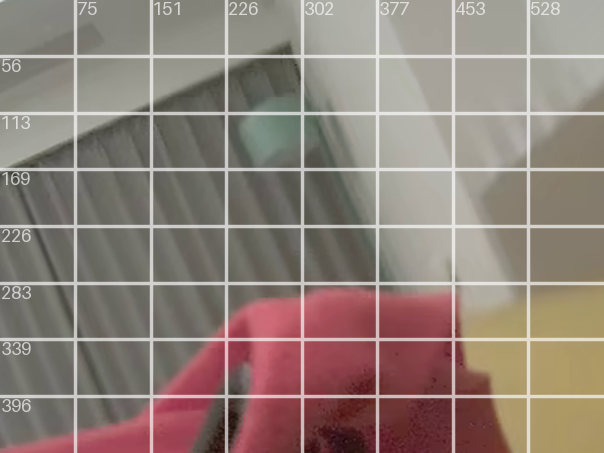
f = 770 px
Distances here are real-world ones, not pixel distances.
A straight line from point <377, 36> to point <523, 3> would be 0.3 m long.
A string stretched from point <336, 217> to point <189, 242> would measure 0.7 m.
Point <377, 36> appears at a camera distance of 1.9 m.
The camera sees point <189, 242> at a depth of 3.6 m.
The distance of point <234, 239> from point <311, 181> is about 0.4 m.
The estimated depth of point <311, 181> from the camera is 3.6 m.
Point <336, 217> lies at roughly 3.6 m from the camera.
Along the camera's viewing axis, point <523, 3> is 1.7 m out.
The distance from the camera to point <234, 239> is 3.6 m.
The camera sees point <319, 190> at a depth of 3.6 m.
